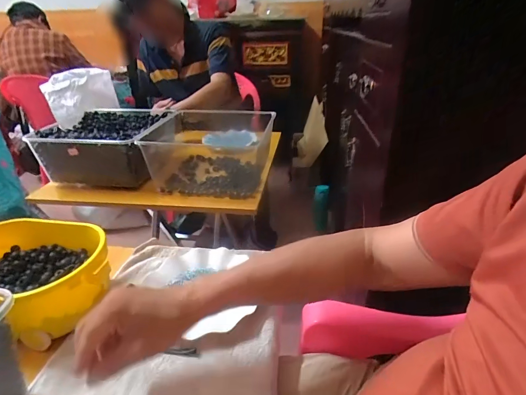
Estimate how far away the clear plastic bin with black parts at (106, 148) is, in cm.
95.4
